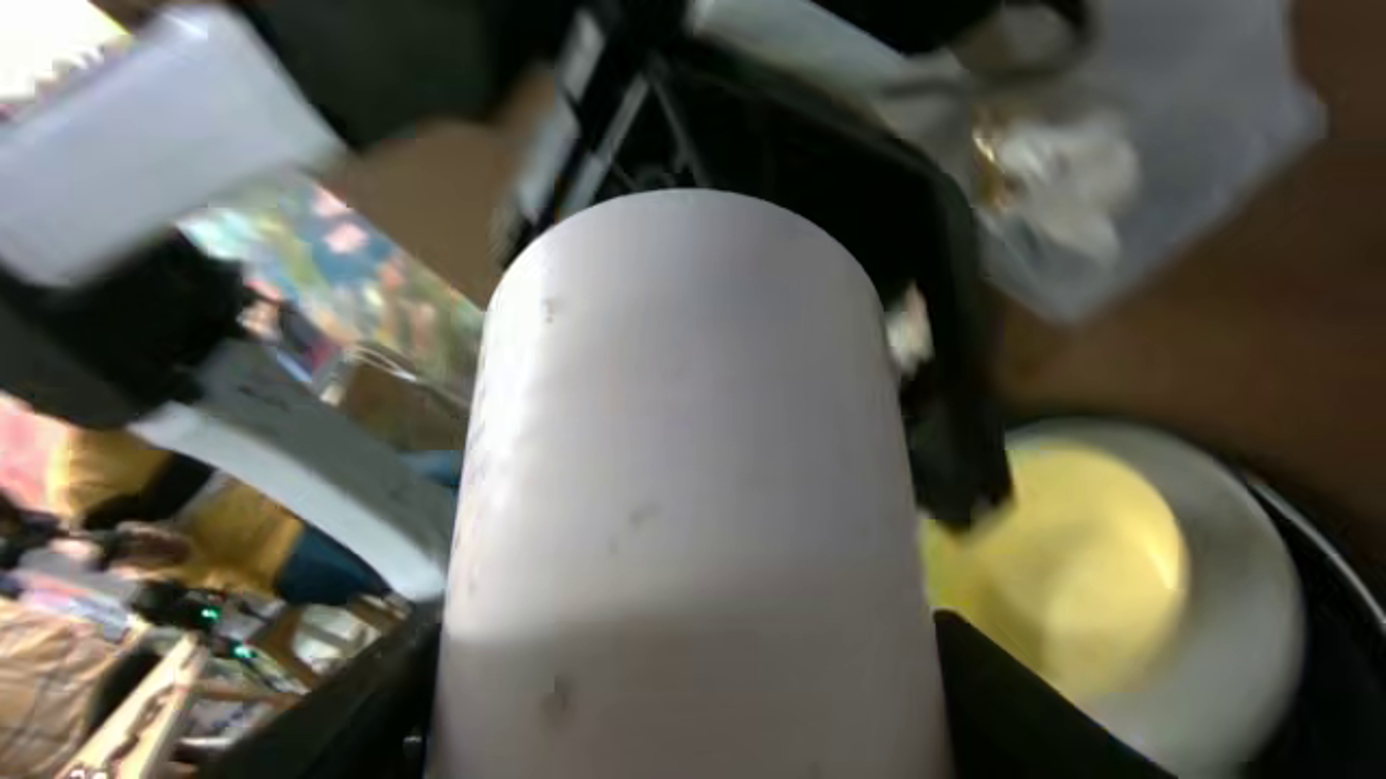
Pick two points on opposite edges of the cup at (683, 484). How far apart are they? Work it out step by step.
Real span ≈ 5.8 cm
Edges: (462, 484), (910, 484)
Span in pixels = 910 − 462 = 448 px
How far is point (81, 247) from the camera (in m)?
0.282
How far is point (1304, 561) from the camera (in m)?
0.283
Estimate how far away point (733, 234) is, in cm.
9.4
